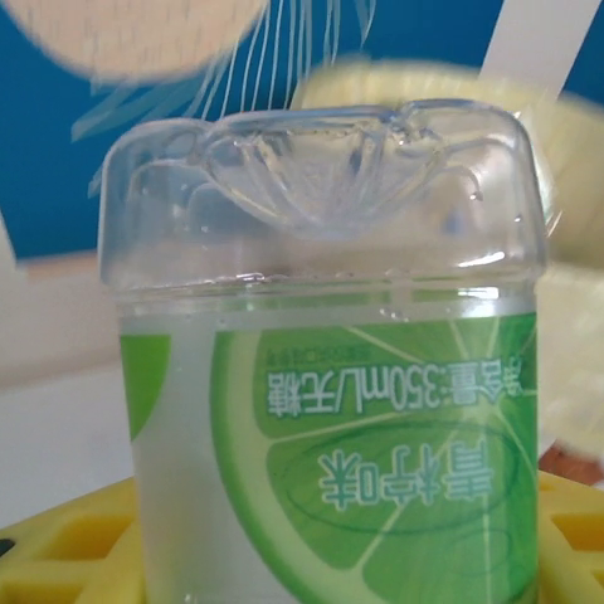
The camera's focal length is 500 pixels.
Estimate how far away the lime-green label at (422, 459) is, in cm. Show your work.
Actual size: about 3.8 cm
Edge pixels: (218, 461), (536, 458)
Size in the image = sqrt((536 - 218)^2 + (461 - 458)^2) = 318 px
Depth = focal length * actual size / size in the image = 500 * 3.8 / 318 = 6.0 cm
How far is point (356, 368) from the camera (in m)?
0.056
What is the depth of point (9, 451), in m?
0.405
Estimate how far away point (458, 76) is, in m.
0.390
